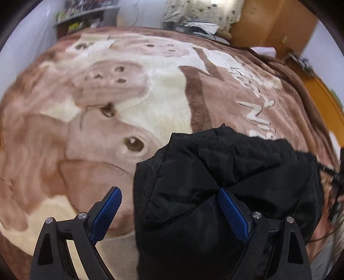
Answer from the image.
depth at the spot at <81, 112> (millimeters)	247
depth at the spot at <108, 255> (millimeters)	143
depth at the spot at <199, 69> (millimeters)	422
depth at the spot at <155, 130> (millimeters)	273
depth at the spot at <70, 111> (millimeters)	237
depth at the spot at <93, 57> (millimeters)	361
